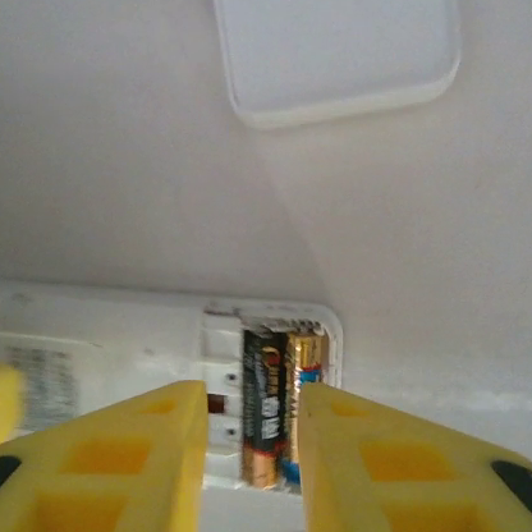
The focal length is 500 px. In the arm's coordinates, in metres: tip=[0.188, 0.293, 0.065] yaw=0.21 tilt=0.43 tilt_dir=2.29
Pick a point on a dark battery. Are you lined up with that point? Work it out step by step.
Dark battery: at (265, 347)
Spot straight below the gripper: (285, 341)
Offset right in the picture ≈ -0.006 m
Offset up in the picture ≈ -0.002 m
Picture right, in the arm's axes = (cos(yaw), sin(yaw)) = (cos(0.21), sin(0.21)) = (0.978, 0.208)
Picture up, in the arm's axes = (-sin(yaw), cos(yaw)) = (-0.208, 0.978)
Move = offset right × picture right + offset up × picture up = -0.006 × (0.978, 0.208) + (-0.002) × (-0.208, 0.978) = (-0.005, -0.003) m
Target = tip + move = (0.188, 0.293) + (-0.005, -0.003) = (0.183, 0.290) m
Distance to move = √((-0.005)² + (-0.003)²) = 0.006 m
Lined up (within 0.02 m)? 0.006 < 0.02, so yes
